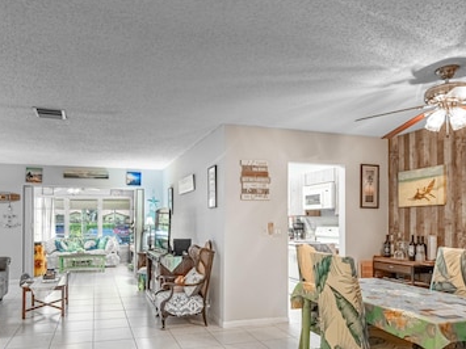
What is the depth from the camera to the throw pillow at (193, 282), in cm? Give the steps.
Edge pixels: (196, 270), (186, 295)
True span parallel to the image plane ≈ 33.5 cm
Span in pixels = √((196 − 186)² + (295 − 270)²) = 27 px
Focal length ≈ 390 px
Depth = focal length × true span / span in pixels = 390 × 33.5 / 27 = 483.9 cm
